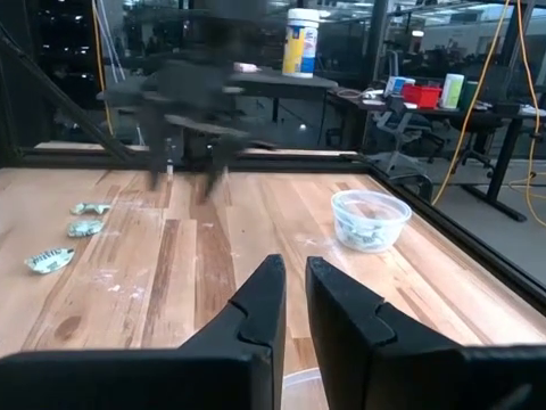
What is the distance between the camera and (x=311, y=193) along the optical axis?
680 millimetres

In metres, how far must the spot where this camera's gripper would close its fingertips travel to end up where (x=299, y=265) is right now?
0.346

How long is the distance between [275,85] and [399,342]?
126.3cm

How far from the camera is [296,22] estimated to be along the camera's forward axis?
126.3cm

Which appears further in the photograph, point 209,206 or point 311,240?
point 209,206

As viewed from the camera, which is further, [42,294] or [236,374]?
[42,294]

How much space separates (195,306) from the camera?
365 mm

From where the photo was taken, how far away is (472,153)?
3.503 meters

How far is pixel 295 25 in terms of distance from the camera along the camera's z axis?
4.166 ft

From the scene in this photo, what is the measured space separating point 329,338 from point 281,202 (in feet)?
1.796

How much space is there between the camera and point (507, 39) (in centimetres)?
337.5

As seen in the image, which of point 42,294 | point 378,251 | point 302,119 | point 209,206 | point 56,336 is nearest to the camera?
point 56,336

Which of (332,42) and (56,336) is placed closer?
(56,336)

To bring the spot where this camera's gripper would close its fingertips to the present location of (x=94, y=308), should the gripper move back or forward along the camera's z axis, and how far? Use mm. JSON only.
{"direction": "forward", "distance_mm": 239}

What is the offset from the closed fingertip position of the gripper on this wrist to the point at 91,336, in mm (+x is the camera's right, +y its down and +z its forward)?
(-166, 96, 206)

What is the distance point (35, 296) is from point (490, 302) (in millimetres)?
479

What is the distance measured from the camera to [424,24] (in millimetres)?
3492

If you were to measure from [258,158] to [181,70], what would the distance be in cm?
49.5

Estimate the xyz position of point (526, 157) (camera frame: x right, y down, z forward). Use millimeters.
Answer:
(2691, -502, 3955)

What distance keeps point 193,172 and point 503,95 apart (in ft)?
10.419

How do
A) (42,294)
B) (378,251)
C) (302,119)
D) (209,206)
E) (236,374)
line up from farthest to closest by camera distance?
1. (302,119)
2. (209,206)
3. (378,251)
4. (42,294)
5. (236,374)

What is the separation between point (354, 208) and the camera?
0.549m

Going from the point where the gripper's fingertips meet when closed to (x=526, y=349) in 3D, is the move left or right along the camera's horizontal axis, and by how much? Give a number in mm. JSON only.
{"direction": "right", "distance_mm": 17}

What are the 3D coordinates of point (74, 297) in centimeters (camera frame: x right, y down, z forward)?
(-19.7, 9.2, 35.9)

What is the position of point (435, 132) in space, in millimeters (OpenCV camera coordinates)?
(1534, -684, 3519)

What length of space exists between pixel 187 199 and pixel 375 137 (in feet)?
9.054

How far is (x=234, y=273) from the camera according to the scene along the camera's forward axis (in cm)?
42.3
